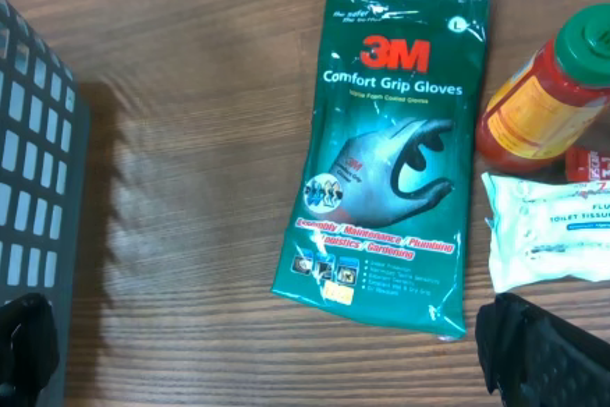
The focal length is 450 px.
In an unaltered print of this photo, which half, right or left, should you tell a friend to check for the white packet at <593, 232>?
right
Should a hand pushing the bottle at <543, 108> toward the gripper rest on its right side, camera's view?
yes
After the wrist spins the camera 360 degrees about its viewing axis, where does the bottle at <543, 108> appear, left or right?
right
